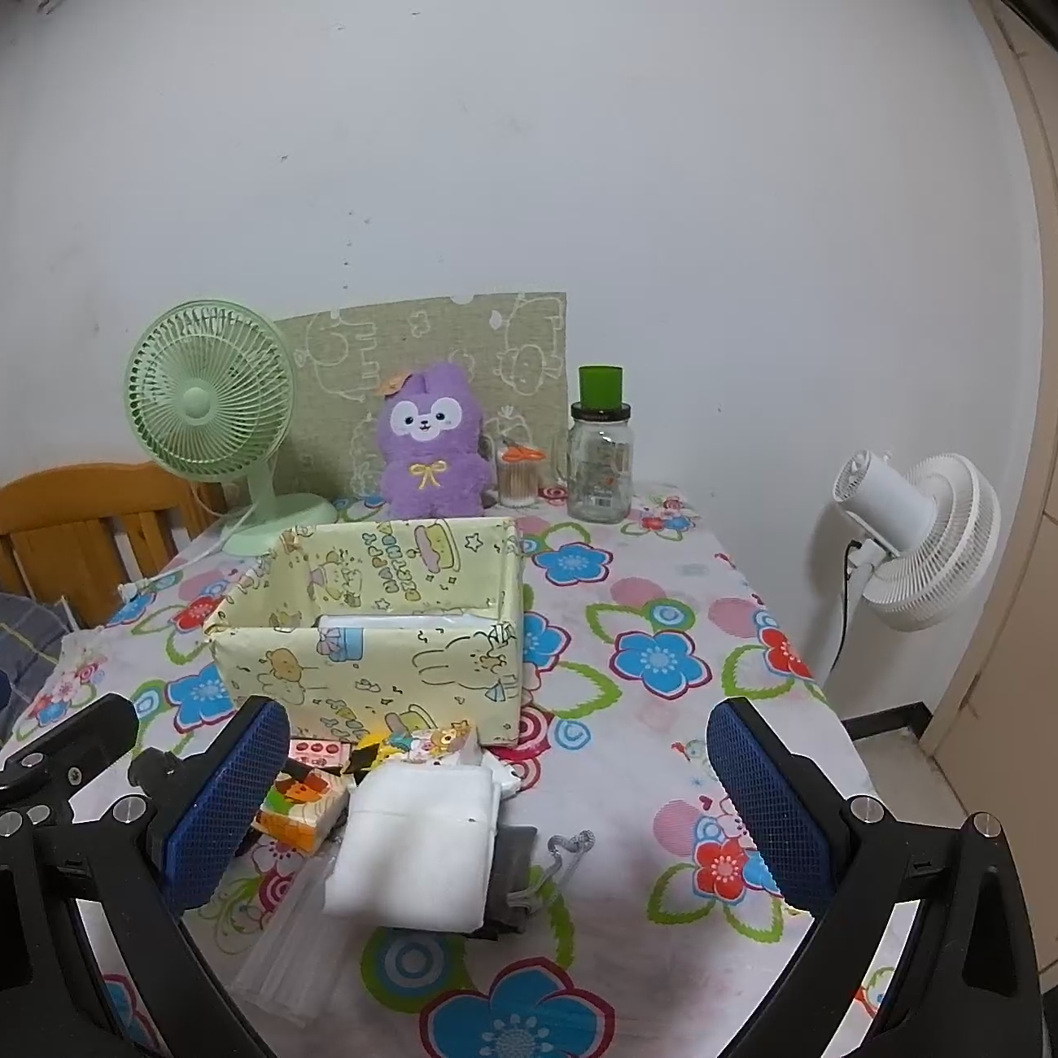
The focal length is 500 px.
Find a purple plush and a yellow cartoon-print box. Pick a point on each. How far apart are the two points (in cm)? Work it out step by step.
Purple plush: at (427, 431), depth ≈ 59.5 cm
Yellow cartoon-print box: at (305, 633), depth ≈ 26.7 cm
Difference across the image ≈ 19.8 cm
Depth difference = 59.5 - 26.7 = 32.8 cm
Total distance = √(difference across the image² + depth difference²) = √(19.8² + 32.8²) = 38.3 cm
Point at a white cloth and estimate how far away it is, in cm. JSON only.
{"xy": [413, 861], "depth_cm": 18.3}
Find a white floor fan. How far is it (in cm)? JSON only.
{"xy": [929, 523], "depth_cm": 51.5}
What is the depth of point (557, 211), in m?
0.551
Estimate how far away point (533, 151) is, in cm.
50.8
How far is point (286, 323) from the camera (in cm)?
62.3
